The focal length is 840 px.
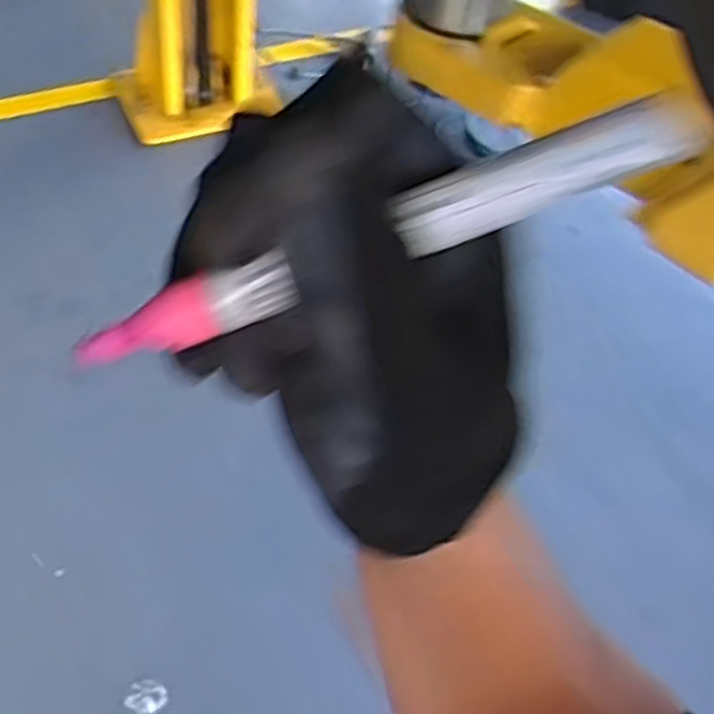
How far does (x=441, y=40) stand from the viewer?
18.85 inches

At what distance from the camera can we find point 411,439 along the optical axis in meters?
0.193

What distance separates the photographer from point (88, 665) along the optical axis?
1421 mm

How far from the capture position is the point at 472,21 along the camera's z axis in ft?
1.589

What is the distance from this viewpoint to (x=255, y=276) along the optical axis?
17.9cm

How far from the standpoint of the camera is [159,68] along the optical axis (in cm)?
232.4

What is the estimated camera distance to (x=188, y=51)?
2.311m

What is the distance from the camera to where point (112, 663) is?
143.2cm
